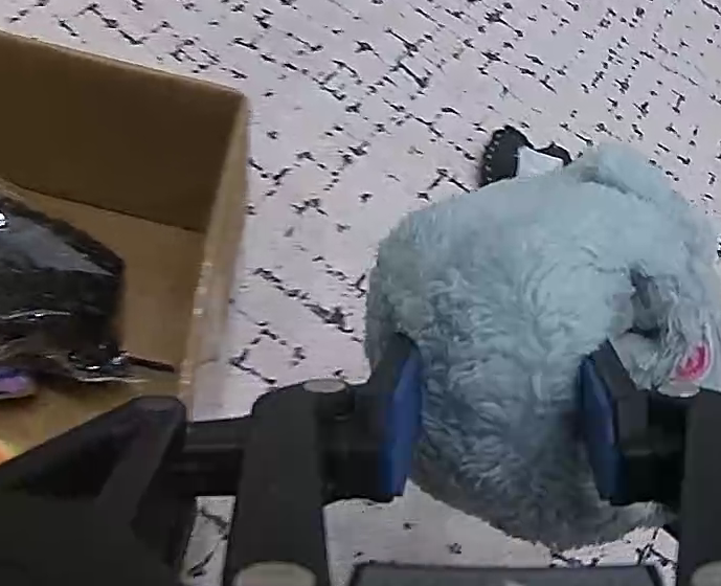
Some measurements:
| distance camera to the plush toy near (544,299) | 13.6 cm |
| point-to-point distance the spot at pixel (502,320)–the spot at pixel (409,57) | 33.1 cm |
| the black bag observed depth | 27.7 cm |
